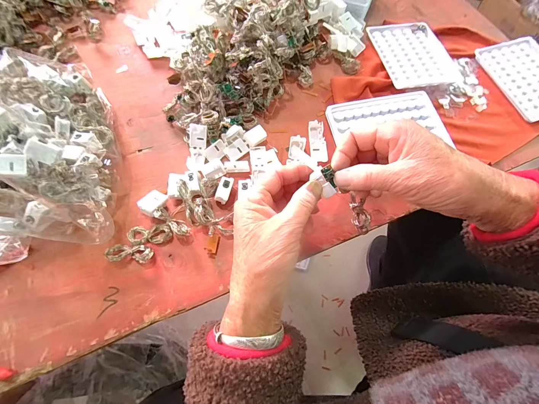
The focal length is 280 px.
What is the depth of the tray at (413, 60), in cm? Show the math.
Opposite edges: (367, 27), (461, 78)
Real size ≈ 15.1 cm
Apparent size = √((461 − 367)² + (78 − 27)²) = 107 px
Depth = focal length × real size / apparent size = 280 × 15.1 / 107 = 39.5 cm
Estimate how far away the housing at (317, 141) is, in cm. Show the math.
Opposite edges: (314, 120), (320, 162)
Real size ≈ 5.1 cm
Apparent size = √((320 − 314)² + (162 − 120)²) = 42 px
Depth = focal length × real size / apparent size = 280 × 5.1 / 42 = 34.0 cm
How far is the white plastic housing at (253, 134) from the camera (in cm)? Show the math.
Opposite edges: (246, 142), (265, 130)
Real size ≈ 2.7 cm
Apparent size = √((265 − 246)² + (142 − 130)²) = 22 px
Depth = focal length × real size / apparent size = 280 × 2.7 / 22 = 34.4 cm
